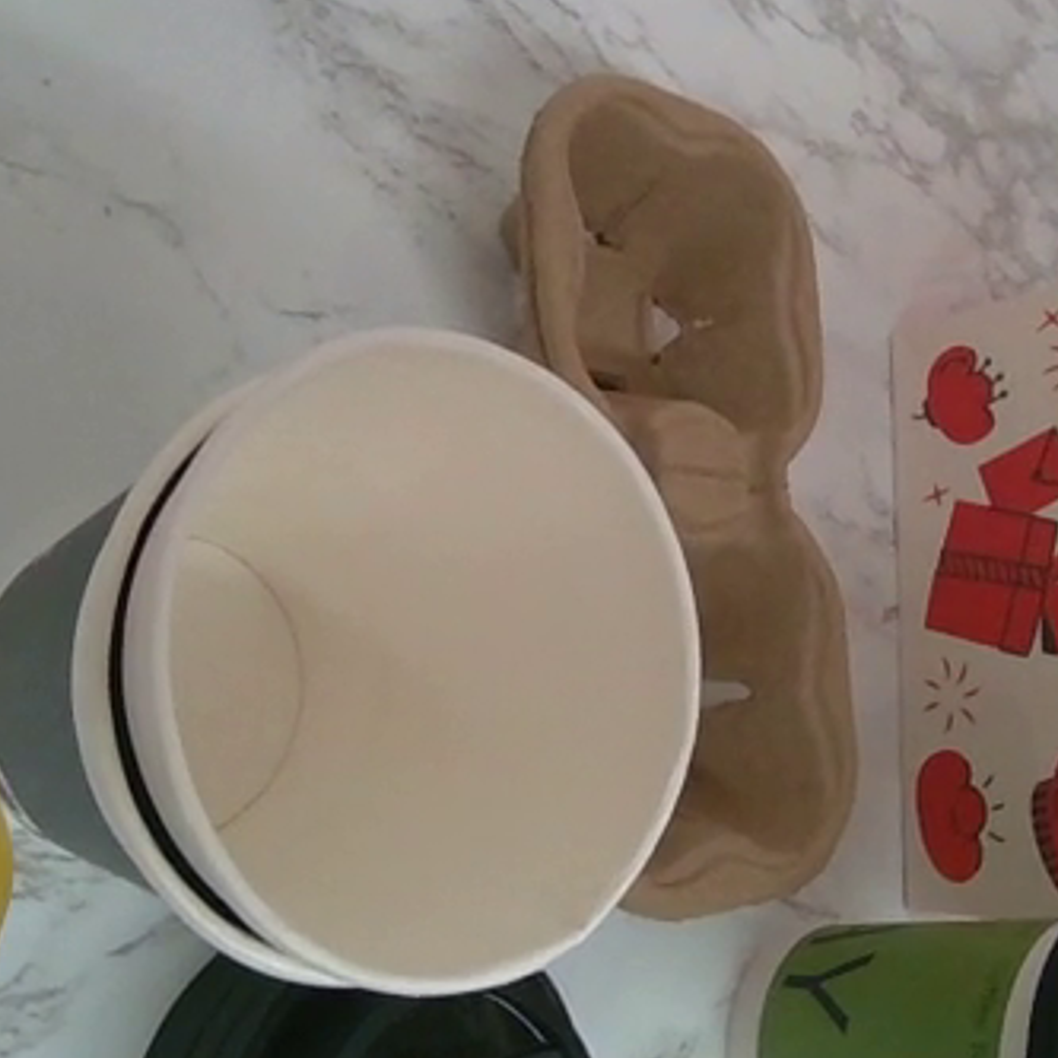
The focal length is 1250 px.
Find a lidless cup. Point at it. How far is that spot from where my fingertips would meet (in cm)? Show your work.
Where the fingertips would meet: at (631, 824), depth ~ 9.5 cm
Lidless cup: at (401, 649), depth ~ 24.0 cm
Ahead = object depth - fingertip depth = 24.0 - 9.5 = 14.5 cm
Right of the fingertips ~ -4.3 cm
Down from the fingertips ~ 1.2 cm
Distance = sqrt(ahead**2 + right**2 + down**2) = sqrt(14.5**2 + (-4.3)**2 + 1.2**2) = 15.2 cm
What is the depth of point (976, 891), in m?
0.399
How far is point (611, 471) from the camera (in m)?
0.195
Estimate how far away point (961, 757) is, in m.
0.414
